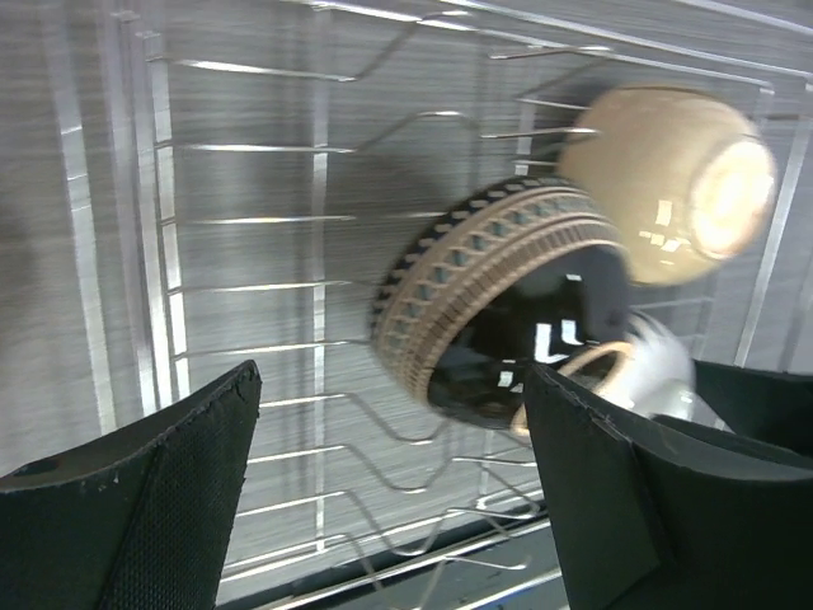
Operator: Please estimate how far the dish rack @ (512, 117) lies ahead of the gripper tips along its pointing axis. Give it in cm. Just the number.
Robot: 18.0
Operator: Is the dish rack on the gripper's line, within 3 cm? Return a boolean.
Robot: false
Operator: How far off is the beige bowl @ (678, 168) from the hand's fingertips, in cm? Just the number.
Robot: 16.7
